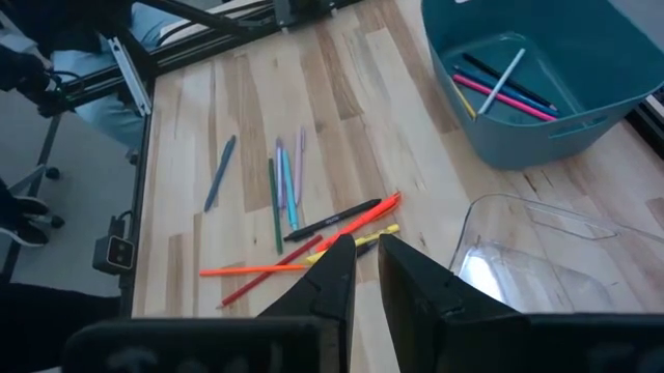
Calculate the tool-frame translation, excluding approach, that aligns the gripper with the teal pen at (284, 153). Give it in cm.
8.9 cm left and 8.2 cm down
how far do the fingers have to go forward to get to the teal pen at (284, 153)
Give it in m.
0.430 m
